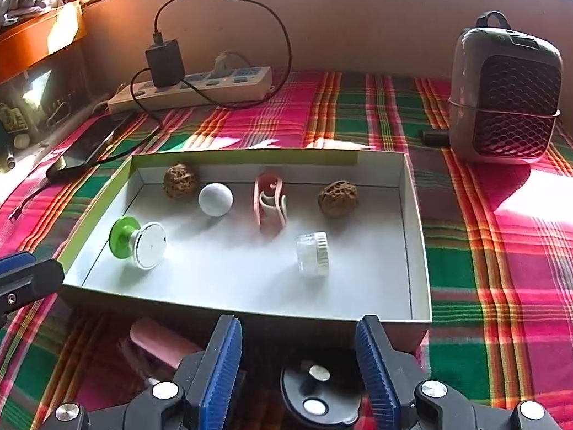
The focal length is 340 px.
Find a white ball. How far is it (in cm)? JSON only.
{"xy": [216, 199], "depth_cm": 25.1}
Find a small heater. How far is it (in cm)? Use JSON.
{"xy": [507, 74], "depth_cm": 22.1}
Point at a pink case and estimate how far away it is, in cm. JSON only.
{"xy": [158, 341], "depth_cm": 16.8}
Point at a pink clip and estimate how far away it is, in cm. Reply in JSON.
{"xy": [268, 184], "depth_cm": 26.2}
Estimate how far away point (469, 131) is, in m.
0.265
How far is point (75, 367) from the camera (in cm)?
18.0
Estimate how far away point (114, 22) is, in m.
0.467
